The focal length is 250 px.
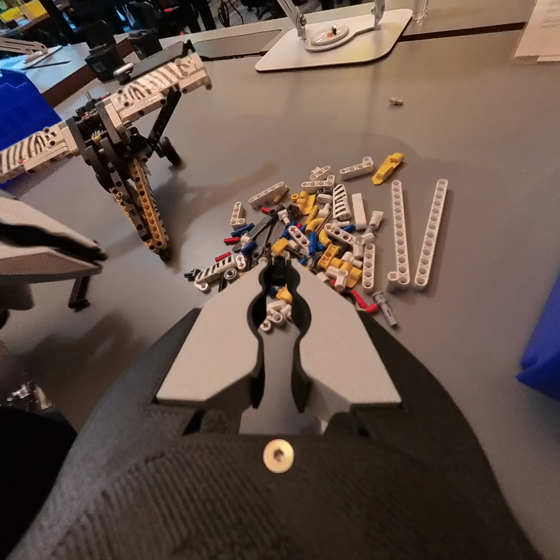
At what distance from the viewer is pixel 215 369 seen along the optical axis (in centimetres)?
7.1

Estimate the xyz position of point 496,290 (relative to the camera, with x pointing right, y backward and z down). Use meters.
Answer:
(0.136, -0.157, 0.007)

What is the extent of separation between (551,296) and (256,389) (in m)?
0.176

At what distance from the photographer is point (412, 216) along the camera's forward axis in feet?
0.664

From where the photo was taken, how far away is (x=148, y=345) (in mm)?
203

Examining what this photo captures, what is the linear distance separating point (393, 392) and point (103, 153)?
0.302m

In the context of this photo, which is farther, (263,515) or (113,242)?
(113,242)

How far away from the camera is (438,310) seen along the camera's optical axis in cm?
16.0

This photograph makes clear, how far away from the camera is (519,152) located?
20.8cm

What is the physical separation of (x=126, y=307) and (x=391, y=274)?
0.226 metres

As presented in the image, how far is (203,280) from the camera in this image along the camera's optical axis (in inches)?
8.52

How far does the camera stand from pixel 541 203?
7.07 inches

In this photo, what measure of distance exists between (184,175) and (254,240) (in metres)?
0.169

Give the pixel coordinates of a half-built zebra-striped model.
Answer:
(124, 120)

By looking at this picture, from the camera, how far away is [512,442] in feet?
0.393

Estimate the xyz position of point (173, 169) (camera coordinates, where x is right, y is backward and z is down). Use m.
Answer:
(-0.142, -0.339, -0.149)

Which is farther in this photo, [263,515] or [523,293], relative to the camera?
[523,293]

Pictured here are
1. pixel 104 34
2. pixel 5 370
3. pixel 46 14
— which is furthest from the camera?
pixel 46 14
